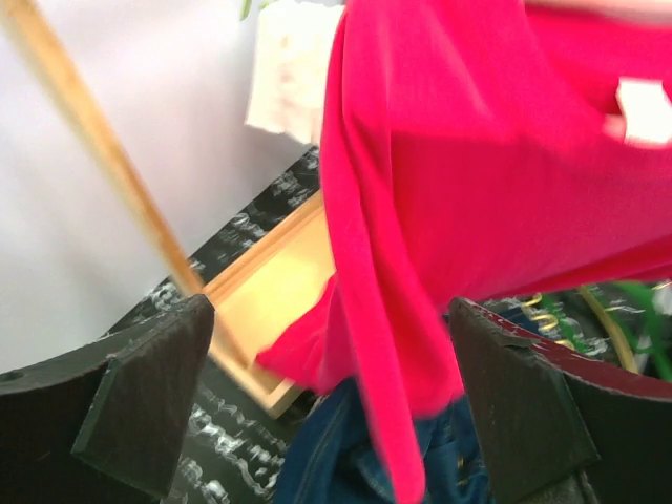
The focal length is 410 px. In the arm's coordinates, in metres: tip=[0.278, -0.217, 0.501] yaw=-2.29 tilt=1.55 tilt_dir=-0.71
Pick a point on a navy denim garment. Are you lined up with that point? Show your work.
Navy denim garment: pixel (332, 466)
Spot straight below the gripper: (361, 485)
Offset right in the image ≈ -0.027 m
Offset up in the image ≈ 0.010 m
Image right, in the arm's axes = (cos(yaw), sin(yaw)) = (cos(-2.29), sin(-2.29)) = (-0.659, -0.752)
Image up, in the arm's axes = (-sin(yaw), cos(yaw)) = (0.752, -0.659)
Move = offset right · image right + offset up · image up = -0.027 · (-0.659, -0.752) + 0.010 · (0.752, -0.659) = (0.025, 0.014) m
Goal = tip + move = (0.278, -0.217) + (0.025, 0.014) = (0.303, -0.203) m
Length of the move = √(0.025² + 0.014²) = 0.029 m
Lined up (within 0.02 m)? 0.029 ≥ 0.02, so no
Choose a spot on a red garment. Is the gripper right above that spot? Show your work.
Red garment: pixel (444, 142)
Spot straight below the gripper: (361, 485)
Offset right in the image ≈ 0.050 m
Offset up in the image ≈ 0.077 m
Image right, in the arm's axes = (cos(yaw), sin(yaw)) = (cos(-2.29), sin(-2.29)) = (-0.659, -0.752)
Image up, in the arm's axes = (-sin(yaw), cos(yaw)) = (0.752, -0.659)
Move = offset right · image right + offset up · image up = 0.050 · (-0.659, -0.752) + 0.077 · (0.752, -0.659) = (0.025, -0.088) m
Goal = tip + move = (0.278, -0.217) + (0.025, -0.088) = (0.303, -0.305) m
Length of the move = √(0.025² + (-0.088)²) = 0.091 m
Lined up (within 0.02 m)? 0.091 ≥ 0.02, so no
